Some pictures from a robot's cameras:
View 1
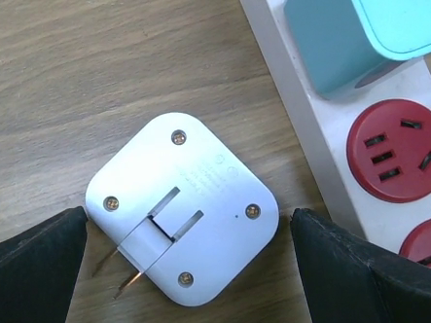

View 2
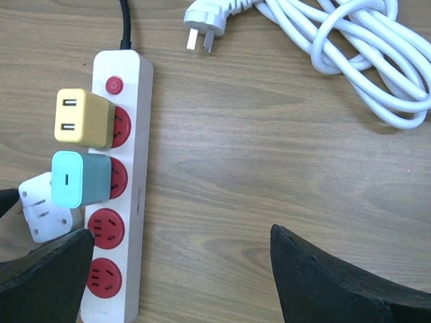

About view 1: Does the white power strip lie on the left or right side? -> right
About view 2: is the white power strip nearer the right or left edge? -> left
